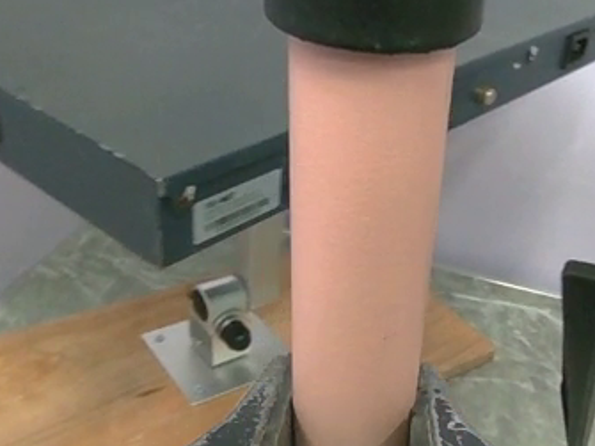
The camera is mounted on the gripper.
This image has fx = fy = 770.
Find how much deeper pixel (125,379) is than pixel (364,249) in this image. Use cm. A rough figure will do. Digits only. 53
Which is further off, pixel (318,409) or pixel (111,52)? pixel (111,52)
Do you think pixel (98,118) or pixel (157,395) is closer to the camera? pixel (98,118)
Find the distance between pixel (157,395) and pixel (364,249). Use cm. A rough figure will do. Digits only. 54
depth of pixel (233,349)
Use cm. A rough figure will do. Digits only. 62
